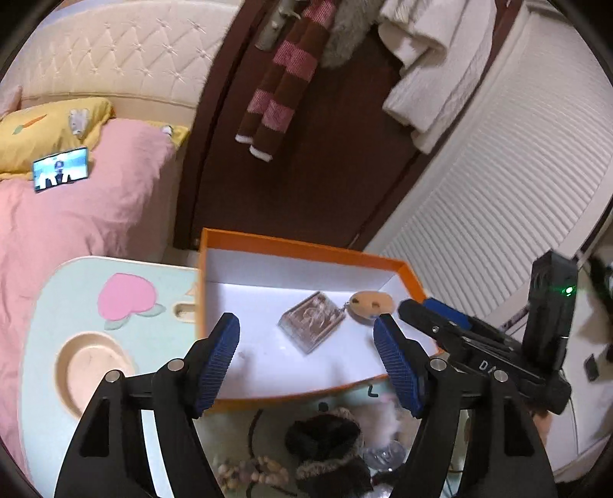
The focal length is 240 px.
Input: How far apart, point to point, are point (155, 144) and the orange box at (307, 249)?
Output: About 54.8 cm apart.
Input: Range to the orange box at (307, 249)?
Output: About 21.8 cm from the camera.
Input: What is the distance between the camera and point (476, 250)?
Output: Somewhere near 56.9 cm.
